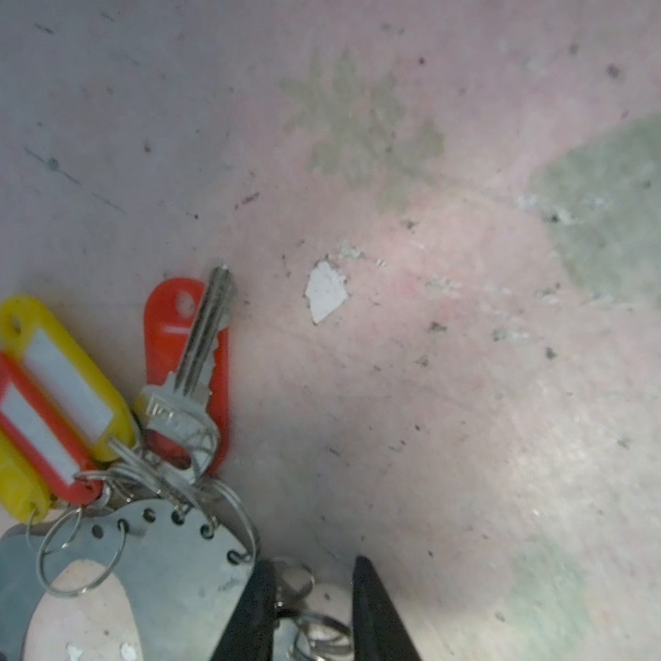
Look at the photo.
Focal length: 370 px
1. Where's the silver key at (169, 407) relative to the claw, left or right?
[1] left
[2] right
[1] left
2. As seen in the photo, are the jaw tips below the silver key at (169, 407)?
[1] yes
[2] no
[1] yes
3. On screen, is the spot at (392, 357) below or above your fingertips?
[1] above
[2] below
[1] above
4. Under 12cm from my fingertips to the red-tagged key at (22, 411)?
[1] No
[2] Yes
[2] Yes
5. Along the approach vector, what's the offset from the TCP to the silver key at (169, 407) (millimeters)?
18mm
